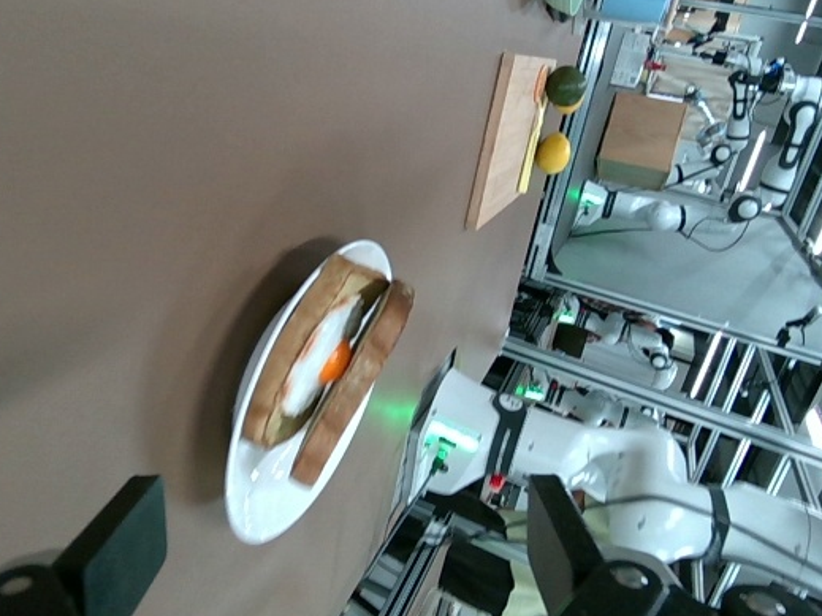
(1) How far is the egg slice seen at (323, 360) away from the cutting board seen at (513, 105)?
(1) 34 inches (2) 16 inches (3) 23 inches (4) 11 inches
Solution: (3) 23 inches
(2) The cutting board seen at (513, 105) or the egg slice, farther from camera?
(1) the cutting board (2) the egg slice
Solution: (1) the cutting board
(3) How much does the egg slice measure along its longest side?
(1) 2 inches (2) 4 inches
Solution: (2) 4 inches
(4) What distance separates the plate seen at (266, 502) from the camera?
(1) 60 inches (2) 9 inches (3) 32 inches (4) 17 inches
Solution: (4) 17 inches
